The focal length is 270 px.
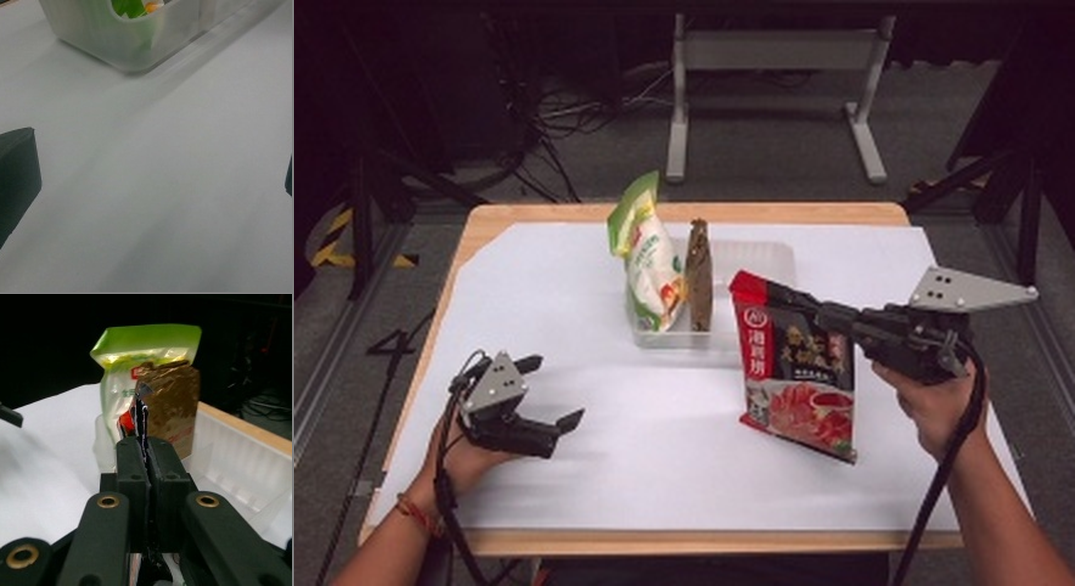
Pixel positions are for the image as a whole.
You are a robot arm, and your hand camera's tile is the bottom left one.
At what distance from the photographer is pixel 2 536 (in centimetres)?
30.9

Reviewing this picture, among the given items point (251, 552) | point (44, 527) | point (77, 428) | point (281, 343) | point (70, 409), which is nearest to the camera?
point (251, 552)

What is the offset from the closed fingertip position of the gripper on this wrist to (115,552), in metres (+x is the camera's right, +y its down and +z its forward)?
(-0.004, 0.016, -0.060)

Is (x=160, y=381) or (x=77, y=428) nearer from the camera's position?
(x=160, y=381)

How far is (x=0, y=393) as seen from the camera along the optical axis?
44.94 inches

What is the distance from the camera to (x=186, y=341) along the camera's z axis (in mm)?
367

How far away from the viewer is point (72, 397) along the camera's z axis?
0.599 m

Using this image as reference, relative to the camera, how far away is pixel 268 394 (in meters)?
2.087

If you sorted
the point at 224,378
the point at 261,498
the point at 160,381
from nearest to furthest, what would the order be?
1. the point at 160,381
2. the point at 261,498
3. the point at 224,378

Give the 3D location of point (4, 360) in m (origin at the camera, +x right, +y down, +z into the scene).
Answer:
(-0.620, -0.350, 1.097)

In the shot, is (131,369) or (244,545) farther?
(131,369)

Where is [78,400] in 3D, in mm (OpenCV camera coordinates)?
(-154, -90, 589)

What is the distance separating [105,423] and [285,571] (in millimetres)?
316

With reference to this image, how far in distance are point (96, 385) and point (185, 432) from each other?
39.6cm

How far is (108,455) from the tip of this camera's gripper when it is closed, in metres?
0.261

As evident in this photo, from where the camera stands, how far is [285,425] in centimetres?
175.9

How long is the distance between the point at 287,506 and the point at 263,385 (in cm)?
193.4

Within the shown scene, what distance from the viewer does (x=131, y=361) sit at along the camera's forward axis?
345 millimetres

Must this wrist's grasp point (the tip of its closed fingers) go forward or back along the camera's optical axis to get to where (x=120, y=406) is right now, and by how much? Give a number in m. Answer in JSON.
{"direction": "forward", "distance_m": 0.239}

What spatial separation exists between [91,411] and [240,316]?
1232 millimetres

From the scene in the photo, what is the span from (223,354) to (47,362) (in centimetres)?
99.6

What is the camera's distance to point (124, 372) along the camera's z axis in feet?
1.130

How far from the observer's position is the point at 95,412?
55.0 cm

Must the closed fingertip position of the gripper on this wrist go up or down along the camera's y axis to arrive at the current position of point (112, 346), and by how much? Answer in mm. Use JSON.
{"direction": "up", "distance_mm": 124}

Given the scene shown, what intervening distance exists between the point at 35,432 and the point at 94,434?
114mm

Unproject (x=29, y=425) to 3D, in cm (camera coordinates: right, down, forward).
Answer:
(-23.0, -2.8, 50.4)
